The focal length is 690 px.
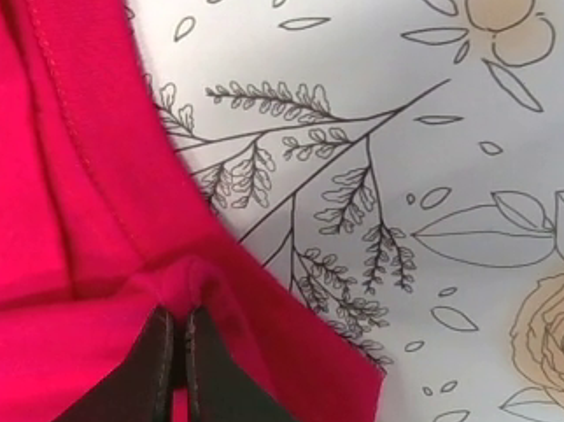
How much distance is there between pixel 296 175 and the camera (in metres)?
0.144

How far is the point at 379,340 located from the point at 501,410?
0.031 m

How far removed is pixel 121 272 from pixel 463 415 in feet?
0.279

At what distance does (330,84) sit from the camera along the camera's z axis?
5.28 inches

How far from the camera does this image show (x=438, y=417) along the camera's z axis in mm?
164

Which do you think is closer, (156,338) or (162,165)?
(156,338)

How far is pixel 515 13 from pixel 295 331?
0.260ft

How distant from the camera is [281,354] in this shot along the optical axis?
0.526 feet

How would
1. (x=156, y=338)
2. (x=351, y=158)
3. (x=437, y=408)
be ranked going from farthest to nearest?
(x=437, y=408)
(x=351, y=158)
(x=156, y=338)

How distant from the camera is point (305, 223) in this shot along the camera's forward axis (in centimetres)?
14.9

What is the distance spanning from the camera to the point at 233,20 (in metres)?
0.133

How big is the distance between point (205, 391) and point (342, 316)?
6.8 cm

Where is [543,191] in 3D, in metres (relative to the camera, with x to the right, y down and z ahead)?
(0.048, -0.003, 0.134)

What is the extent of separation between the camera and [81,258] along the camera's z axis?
0.527 feet

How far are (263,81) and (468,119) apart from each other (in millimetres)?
39

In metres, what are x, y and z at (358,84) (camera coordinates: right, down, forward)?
(0.014, -0.024, 0.133)

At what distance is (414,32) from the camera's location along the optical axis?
0.126 meters

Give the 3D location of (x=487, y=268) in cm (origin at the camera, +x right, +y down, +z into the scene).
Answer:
(4.1, 1.2, 14.4)

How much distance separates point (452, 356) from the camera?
0.508 ft

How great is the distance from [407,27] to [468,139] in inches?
0.93

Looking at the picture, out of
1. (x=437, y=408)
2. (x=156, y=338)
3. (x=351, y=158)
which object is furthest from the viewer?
(x=437, y=408)

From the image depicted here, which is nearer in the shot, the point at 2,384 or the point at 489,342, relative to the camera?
the point at 489,342
